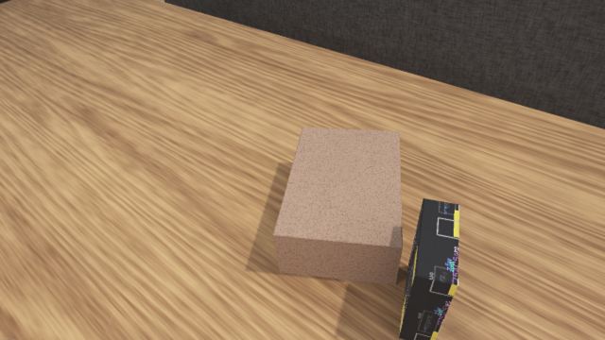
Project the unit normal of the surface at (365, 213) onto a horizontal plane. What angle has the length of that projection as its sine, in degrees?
0°
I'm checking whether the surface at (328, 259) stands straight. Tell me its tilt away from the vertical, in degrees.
0°
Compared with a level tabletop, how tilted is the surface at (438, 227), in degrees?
0°
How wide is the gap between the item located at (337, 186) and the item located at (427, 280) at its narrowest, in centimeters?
0.8 centimeters
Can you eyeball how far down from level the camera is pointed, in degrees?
43°
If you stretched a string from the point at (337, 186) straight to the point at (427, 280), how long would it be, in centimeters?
12.0 centimeters
